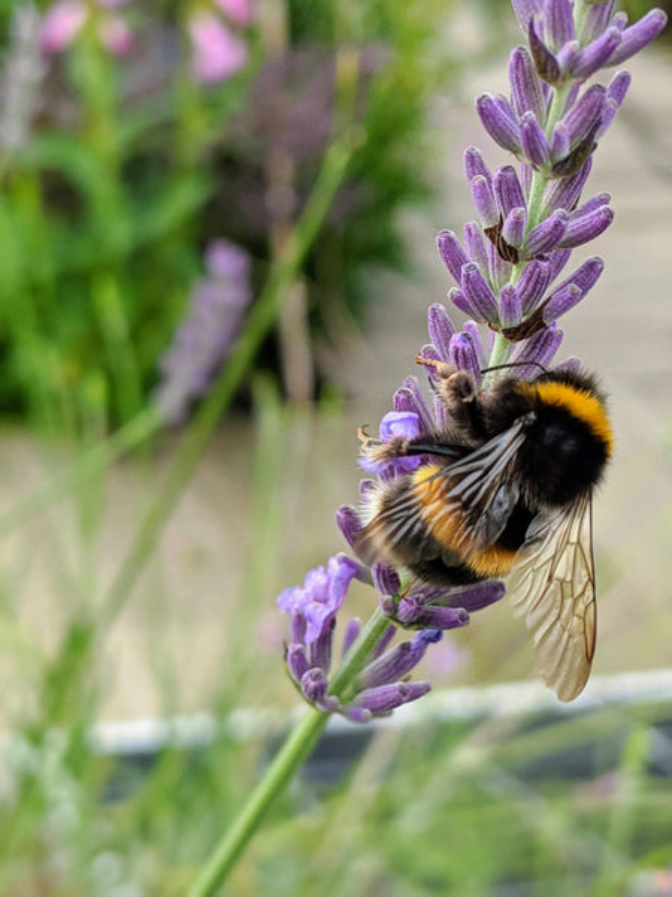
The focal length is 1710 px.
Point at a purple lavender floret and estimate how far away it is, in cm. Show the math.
Position in the image: (318, 648)
Edge pixels: (290, 589), (402, 703)
Apparent span = sqrt((402 - 290)**2 + (703 - 589)**2) = 160 px
Physical span ~ 1.1 cm
Depth = focal length * physical span / apparent span = 1710 * 1.1 / 160 = 11.8 cm
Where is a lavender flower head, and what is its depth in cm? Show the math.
Position in the image: (205, 331)
Edge pixels: (168, 422), (239, 247)
Apparent span = sqrt((239 - 168)**2 + (422 - 247)**2) = 189 px
Physical span ~ 3.1 cm
Depth = focal length * physical span / apparent span = 1710 * 3.1 / 189 = 28.0 cm
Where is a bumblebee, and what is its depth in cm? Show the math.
Position in the image: (505, 506)
Edge pixels: (463, 371), (565, 700)
Apparent span = sqrt((565 - 463)**2 + (700 - 371)**2) = 344 px
Physical span ~ 2.5 cm
Depth = focal length * physical span / apparent span = 1710 * 2.5 / 344 = 12.4 cm
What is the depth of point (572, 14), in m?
0.102
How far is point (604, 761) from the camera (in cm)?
25.6
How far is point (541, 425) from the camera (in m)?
0.127
